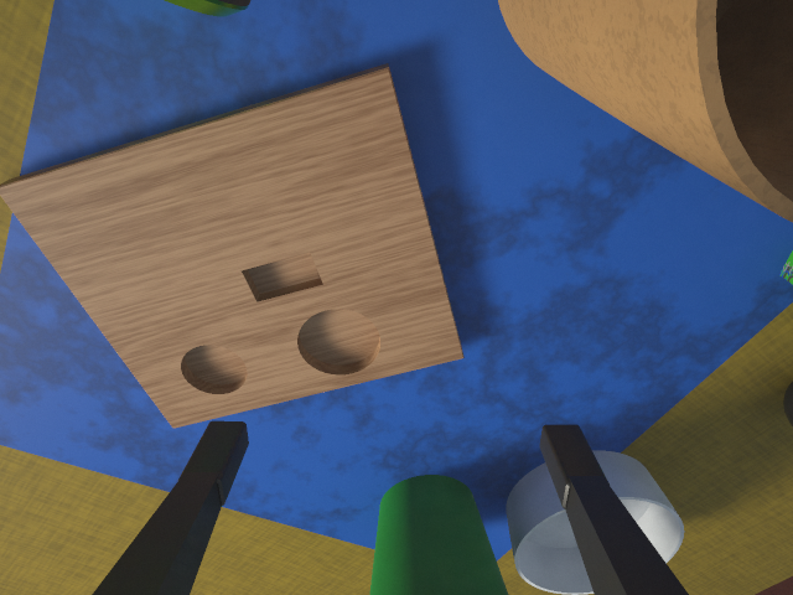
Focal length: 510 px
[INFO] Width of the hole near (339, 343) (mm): 38
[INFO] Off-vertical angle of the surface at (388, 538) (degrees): 8
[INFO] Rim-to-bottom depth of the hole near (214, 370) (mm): 7
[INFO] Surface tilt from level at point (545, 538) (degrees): 0
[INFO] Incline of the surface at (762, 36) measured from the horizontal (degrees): 89
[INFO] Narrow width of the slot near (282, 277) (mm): 16
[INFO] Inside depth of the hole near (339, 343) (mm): 7
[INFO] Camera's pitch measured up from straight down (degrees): 33
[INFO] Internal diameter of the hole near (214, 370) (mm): 30
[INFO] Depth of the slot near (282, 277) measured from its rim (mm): 7
